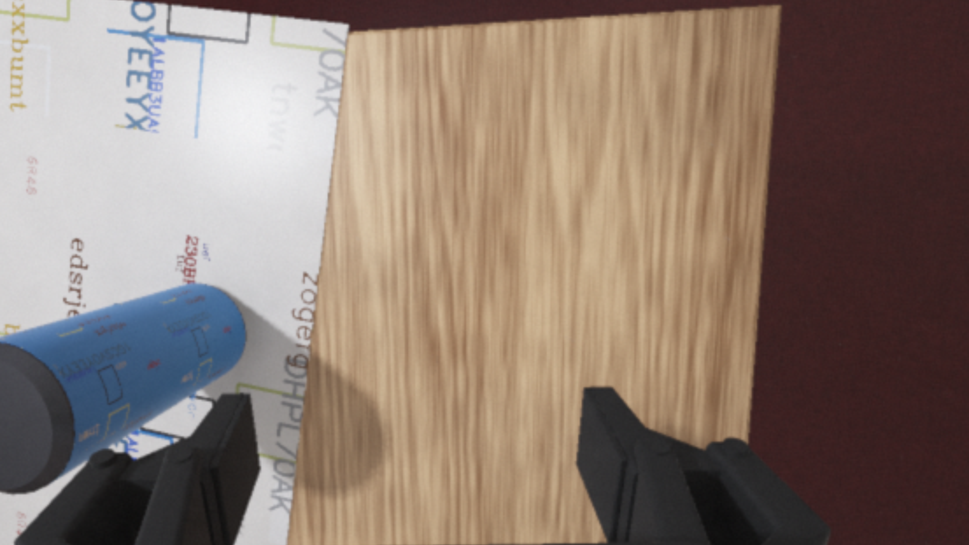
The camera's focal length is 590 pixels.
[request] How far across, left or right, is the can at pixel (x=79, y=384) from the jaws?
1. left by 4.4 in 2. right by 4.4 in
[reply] 1. left by 4.4 in
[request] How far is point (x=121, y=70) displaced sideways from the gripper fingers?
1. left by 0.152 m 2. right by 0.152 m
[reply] 1. left by 0.152 m
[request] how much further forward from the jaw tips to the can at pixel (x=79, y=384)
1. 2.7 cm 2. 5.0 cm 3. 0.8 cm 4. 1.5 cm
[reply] 2. 5.0 cm
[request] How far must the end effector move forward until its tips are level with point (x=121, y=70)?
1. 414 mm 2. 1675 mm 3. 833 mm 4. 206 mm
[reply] 4. 206 mm
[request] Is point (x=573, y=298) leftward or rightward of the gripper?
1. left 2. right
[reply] 2. right
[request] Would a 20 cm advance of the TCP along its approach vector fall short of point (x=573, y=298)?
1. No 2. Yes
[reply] 1. No
